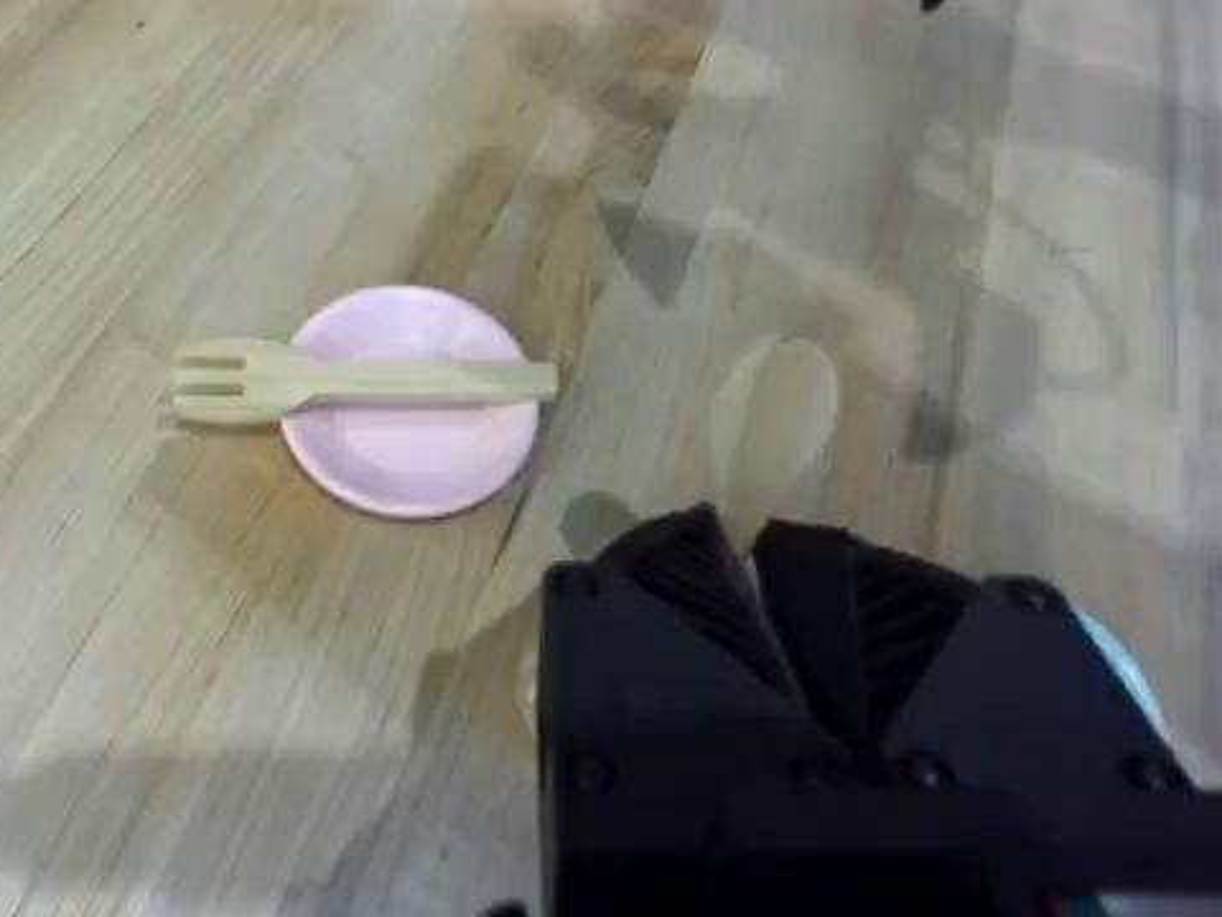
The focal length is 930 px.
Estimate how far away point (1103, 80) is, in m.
0.45
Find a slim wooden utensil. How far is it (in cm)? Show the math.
Pixel: (362, 383)
Edge pixels: (166, 383), (558, 383)
Span in pixels = 558 − 166 = 392 px
Actual span ≈ 11.5 cm
Depth = focal length × actual span ÷ span in pixels = 930 × 11.5 ÷ 392 = 27.3 cm
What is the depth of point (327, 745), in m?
0.25
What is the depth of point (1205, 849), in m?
0.09
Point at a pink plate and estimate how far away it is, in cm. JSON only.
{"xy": [406, 447], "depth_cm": 28.2}
